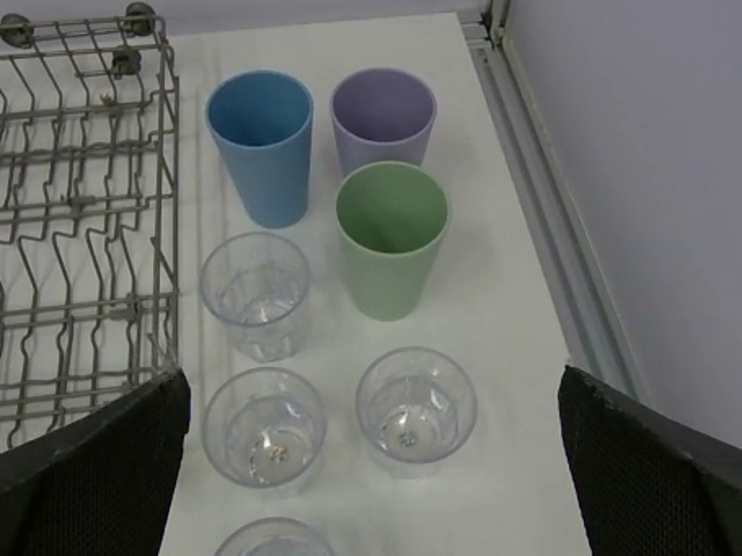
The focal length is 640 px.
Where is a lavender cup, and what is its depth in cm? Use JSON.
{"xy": [385, 110], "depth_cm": 55.6}
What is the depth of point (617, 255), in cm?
60.6
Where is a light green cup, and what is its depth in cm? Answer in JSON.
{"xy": [392, 207], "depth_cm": 51.6}
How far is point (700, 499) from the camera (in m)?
0.08
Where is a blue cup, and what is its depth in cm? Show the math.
Location: (258, 111)
Edges: (219, 149), (310, 149)
Apparent span = 310 - 219 = 91 px
True span ≈ 7.3 cm
Depth = focal length × true span / apparent span = 640 × 7.3 / 91 = 51.3 cm
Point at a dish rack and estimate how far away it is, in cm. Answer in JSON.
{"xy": [18, 136], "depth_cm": 65.5}
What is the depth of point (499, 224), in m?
0.62
